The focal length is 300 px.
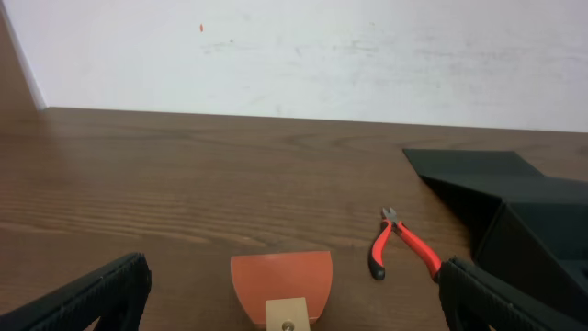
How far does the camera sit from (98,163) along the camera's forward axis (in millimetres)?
453

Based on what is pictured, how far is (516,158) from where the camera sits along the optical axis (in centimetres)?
49.3

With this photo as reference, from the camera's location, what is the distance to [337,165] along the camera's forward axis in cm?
46.4

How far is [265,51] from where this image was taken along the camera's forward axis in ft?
1.789

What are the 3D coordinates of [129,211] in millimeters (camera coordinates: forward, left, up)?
(362, 204, -56)

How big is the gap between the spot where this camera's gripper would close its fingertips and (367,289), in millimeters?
213

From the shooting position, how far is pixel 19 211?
1.172ft

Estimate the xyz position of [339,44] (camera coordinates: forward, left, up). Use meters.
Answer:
(0.530, -0.076, 0.216)

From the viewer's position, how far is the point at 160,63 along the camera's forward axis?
0.573 metres

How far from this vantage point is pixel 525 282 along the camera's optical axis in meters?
0.236

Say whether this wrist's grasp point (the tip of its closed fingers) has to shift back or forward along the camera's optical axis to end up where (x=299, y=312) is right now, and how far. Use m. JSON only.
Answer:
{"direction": "forward", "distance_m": 0.144}

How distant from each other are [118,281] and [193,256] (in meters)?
0.243

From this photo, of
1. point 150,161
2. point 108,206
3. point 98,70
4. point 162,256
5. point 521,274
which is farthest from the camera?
point 98,70

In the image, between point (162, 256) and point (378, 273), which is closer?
point (378, 273)

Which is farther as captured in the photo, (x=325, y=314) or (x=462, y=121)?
(x=462, y=121)

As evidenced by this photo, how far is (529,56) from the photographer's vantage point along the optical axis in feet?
1.704

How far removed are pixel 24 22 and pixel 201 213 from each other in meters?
0.544

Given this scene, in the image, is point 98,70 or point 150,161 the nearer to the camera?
point 150,161

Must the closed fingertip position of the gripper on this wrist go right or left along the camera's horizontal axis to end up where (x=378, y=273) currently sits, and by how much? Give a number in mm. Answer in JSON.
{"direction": "right", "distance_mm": 79}

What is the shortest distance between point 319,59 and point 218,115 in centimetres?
23.5

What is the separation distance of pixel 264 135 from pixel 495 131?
0.456 meters

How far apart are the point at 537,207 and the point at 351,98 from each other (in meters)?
0.366

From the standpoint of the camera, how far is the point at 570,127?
58.0cm

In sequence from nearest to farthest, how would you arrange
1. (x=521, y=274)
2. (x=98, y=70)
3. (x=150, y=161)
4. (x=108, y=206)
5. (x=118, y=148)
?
1. (x=521, y=274)
2. (x=108, y=206)
3. (x=150, y=161)
4. (x=118, y=148)
5. (x=98, y=70)

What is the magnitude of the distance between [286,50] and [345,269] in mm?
403

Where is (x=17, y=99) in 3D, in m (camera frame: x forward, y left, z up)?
(0.582, 0.549, 0.131)

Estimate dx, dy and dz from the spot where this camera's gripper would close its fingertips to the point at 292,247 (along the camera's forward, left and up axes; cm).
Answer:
(22.6, 0.3, -5.4)
